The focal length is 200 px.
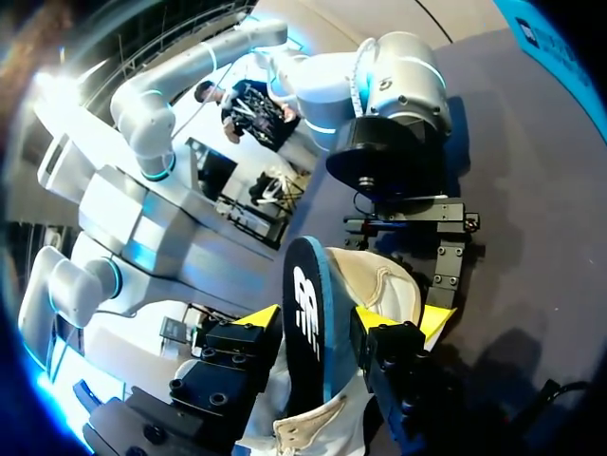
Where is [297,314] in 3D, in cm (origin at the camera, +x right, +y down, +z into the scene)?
(-1.4, 5.6, 13.0)

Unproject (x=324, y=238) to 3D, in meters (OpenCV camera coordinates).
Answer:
(0.014, 0.009, 0.341)

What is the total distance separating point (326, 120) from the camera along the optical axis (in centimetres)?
25.6

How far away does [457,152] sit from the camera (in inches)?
7.62

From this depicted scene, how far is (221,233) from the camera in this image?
2.309ft

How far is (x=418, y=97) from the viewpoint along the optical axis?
0.132 m

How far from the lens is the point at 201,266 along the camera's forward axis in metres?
0.606

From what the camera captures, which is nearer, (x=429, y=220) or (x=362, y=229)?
(x=429, y=220)

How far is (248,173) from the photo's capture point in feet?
8.766

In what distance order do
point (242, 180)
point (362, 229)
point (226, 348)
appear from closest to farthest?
point (226, 348), point (362, 229), point (242, 180)

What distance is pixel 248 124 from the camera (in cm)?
137.9

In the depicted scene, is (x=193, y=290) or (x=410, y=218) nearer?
(x=410, y=218)

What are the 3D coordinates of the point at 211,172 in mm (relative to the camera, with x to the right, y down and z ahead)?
(-1384, -800, 2266)

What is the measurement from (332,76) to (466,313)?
0.289 meters

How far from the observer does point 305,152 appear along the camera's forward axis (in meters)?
1.527

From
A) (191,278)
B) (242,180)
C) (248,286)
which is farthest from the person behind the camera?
(242,180)

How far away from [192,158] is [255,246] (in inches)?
17.18

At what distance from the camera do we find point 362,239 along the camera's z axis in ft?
0.632

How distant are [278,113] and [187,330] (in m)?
2.793

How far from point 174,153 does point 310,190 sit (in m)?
0.470

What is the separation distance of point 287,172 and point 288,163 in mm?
144

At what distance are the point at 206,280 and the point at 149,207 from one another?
0.331m

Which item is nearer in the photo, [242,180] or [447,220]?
[447,220]
